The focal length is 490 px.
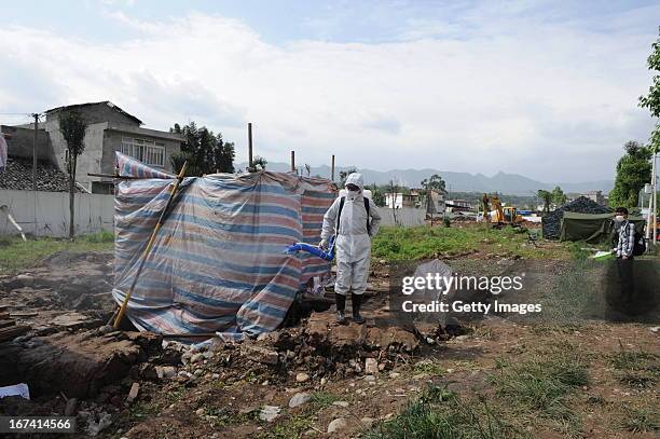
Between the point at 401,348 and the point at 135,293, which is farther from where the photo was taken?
the point at 135,293

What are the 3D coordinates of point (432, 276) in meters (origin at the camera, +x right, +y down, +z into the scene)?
(1.32, 0.73, 6.27)

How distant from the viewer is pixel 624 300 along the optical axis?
655cm

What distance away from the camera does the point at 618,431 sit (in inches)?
116

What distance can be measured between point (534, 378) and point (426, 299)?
101 inches

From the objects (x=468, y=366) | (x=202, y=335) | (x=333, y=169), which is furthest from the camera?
(x=333, y=169)

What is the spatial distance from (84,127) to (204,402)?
19.1 metres

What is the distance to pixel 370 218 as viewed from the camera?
5.37m

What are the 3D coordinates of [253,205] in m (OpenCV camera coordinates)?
(-0.87, -0.16, 5.55)

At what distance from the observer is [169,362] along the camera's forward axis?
4.78m

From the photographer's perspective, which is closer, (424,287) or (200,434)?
(200,434)

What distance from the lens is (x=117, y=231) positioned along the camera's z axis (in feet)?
21.1

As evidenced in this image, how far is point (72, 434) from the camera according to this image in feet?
11.5

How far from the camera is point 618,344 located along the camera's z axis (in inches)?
200

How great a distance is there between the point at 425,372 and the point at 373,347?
591mm

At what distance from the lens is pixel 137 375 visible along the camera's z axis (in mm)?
4301

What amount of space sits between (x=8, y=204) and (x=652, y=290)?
66.3 feet

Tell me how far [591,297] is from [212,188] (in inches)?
215

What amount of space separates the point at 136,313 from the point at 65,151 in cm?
2504

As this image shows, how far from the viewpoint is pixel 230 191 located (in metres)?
5.61

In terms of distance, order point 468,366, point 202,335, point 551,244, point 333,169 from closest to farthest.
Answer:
point 468,366 → point 202,335 → point 333,169 → point 551,244

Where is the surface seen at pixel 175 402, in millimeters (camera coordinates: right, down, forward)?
(-1263, 1496, 3979)

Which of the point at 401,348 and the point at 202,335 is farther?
the point at 202,335
